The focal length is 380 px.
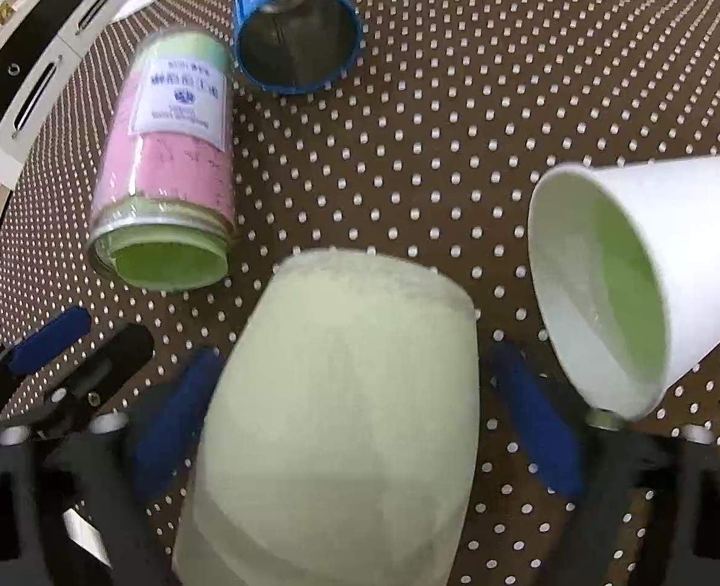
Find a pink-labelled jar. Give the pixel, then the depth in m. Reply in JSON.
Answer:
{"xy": [172, 184], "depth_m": 0.124}

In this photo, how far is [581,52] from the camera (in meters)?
0.144

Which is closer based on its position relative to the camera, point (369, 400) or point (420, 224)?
point (369, 400)

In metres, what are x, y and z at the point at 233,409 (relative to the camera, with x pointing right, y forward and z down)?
(-0.029, 0.082, 0.028)

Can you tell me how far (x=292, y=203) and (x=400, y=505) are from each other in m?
0.141

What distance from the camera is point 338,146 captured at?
0.561ft

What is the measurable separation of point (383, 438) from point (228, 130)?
0.493 ft

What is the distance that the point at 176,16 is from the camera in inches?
11.02

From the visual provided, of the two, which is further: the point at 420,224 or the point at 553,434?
the point at 420,224

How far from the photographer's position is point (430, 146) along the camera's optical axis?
157 mm

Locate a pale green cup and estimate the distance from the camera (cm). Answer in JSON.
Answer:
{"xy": [342, 440], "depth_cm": 7.3}

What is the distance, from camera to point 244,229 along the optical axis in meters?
0.176

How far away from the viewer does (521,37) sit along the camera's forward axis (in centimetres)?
15.7

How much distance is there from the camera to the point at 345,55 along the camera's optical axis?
6.79 inches

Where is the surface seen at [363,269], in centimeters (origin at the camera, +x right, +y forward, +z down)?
(0.1, 9.0, -0.6)

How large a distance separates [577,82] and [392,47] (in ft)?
0.340

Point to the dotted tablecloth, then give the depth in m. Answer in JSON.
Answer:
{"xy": [477, 110], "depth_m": 0.154}

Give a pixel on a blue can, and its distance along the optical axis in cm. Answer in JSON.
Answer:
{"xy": [294, 31], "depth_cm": 15.5}

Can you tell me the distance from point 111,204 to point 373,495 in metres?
0.131

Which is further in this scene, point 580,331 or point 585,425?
point 580,331

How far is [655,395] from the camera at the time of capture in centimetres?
6.5

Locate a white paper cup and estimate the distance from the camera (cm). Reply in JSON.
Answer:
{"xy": [659, 275], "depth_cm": 5.5}
